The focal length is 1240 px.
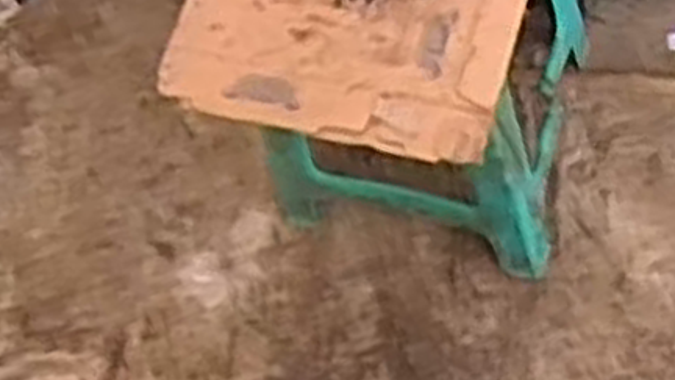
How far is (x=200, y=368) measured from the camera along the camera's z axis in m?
1.458

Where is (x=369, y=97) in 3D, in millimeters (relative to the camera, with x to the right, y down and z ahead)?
(27, -76, 1029)

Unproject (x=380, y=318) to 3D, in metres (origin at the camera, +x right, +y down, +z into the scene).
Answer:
(0.050, 0.147, 1.438)

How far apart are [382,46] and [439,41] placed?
1.92 inches

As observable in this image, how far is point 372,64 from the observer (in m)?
1.038

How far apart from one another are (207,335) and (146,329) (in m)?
0.070

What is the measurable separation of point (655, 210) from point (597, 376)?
0.208 m

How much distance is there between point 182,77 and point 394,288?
1.543 feet

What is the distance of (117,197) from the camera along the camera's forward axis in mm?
1539

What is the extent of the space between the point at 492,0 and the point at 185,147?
2.035ft

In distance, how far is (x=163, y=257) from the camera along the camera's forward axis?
4.946 feet

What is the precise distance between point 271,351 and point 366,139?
1.617 ft

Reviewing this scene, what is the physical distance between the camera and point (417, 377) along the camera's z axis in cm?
139.8

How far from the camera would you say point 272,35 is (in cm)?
106.5

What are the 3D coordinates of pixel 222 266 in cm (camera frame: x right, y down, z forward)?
(-13.3, 9.0, 149.8)

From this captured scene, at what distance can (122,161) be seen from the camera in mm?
1554

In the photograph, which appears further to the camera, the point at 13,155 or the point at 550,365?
the point at 13,155

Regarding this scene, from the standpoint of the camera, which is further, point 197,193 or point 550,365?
point 197,193

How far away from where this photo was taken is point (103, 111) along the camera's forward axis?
1.575 metres

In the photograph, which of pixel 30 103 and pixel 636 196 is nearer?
pixel 636 196

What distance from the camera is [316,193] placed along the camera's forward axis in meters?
1.483
